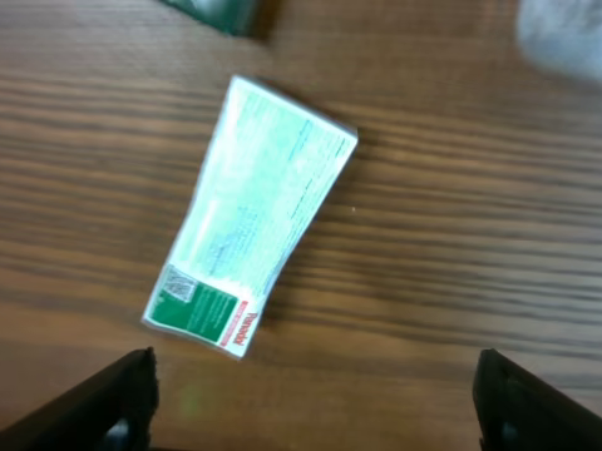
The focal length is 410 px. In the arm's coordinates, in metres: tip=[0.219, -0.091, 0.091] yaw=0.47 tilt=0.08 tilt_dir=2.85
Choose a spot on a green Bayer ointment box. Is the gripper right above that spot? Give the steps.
Green Bayer ointment box: pixel (280, 148)
Spot straight below the gripper: (330, 213)
Offset right in the picture ≈ -0.019 m
Offset up in the picture ≈ 0.036 m
Picture right, in the arm's axes = (cos(yaw), sin(yaw)) = (cos(0.47), sin(0.47)) = (0.892, 0.453)
Picture up, in the arm's axes = (-sin(yaw), cos(yaw)) = (-0.453, 0.892)
Move = offset right · picture right + offset up · picture up = -0.019 · (0.892, 0.453) + 0.036 · (-0.453, 0.892) = (-0.033, 0.024) m
New position = tip + move = (0.219, -0.091) + (-0.033, 0.024) = (0.186, -0.067) m
Length of the move = √((-0.033)² + 0.024²) = 0.041 m
Lined up (within 0.02 m)? 0.041 ≥ 0.02, so no
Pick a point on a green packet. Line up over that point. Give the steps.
Green packet: pixel (235, 19)
Spot straight below the gripper: (330, 213)
Offset right in the picture ≈ -0.035 m
Offset up in the picture ≈ 0.079 m
Picture right, in the arm's axes = (cos(yaw), sin(yaw)) = (cos(0.47), sin(0.47)) = (0.892, 0.453)
Picture up, in the arm's axes = (-sin(yaw), cos(yaw)) = (-0.453, 0.892)
Move = offset right · picture right + offset up · picture up = -0.035 · (0.892, 0.453) + 0.079 · (-0.453, 0.892) = (-0.067, 0.055) m
New position = tip + move = (0.219, -0.091) + (-0.067, 0.055) = (0.152, -0.036) m
Length of the move = √((-0.067)² + 0.055²) = 0.087 m
Lined up before moving (within 0.02 m)? 0.087 ≥ 0.02, so no
